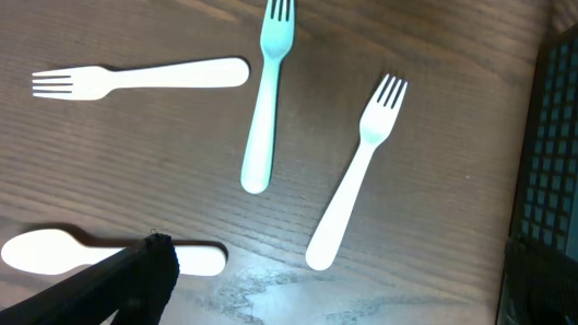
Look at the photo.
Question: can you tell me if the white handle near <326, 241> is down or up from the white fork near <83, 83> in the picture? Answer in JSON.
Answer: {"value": "down"}

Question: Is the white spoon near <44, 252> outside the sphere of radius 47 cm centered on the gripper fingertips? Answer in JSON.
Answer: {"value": false}

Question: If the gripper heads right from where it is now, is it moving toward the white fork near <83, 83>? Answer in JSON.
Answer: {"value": false}

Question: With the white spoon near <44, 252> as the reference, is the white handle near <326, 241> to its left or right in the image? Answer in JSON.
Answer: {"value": "right"}

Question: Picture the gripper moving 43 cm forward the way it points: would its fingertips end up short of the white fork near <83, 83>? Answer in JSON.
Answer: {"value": false}

